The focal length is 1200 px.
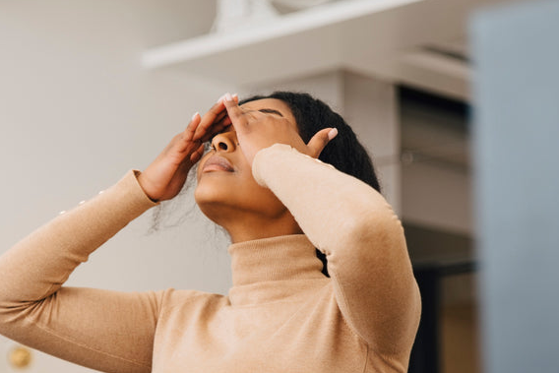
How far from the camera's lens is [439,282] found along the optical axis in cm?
527

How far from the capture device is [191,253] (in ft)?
8.27

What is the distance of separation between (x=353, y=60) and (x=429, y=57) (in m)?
0.51

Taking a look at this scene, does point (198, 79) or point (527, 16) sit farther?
point (198, 79)

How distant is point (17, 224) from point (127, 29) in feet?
3.13

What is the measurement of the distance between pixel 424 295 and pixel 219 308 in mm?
3725

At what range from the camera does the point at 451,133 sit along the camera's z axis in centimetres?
557

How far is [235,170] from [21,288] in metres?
0.35

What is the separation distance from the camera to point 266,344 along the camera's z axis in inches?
57.7

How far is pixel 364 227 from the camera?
126cm

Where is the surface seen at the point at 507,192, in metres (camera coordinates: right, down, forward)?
(0.10, 0.00, 0.52)

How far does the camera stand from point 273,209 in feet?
5.37

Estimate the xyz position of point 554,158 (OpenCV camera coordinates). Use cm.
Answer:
(11, -1, 50)

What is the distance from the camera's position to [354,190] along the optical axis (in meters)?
1.31

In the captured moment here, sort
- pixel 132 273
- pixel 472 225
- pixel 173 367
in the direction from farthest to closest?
1. pixel 472 225
2. pixel 132 273
3. pixel 173 367

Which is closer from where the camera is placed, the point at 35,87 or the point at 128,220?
the point at 128,220

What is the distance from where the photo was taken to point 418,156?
4.93 metres

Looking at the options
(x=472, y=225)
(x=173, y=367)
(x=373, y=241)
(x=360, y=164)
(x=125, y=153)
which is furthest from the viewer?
(x=472, y=225)

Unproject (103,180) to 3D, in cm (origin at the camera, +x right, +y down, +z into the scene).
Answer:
(-65, -2, 444)

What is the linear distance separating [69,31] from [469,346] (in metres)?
2.39

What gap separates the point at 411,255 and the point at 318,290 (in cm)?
360

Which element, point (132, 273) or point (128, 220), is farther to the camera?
point (132, 273)

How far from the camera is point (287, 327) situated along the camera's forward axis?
1.50 meters
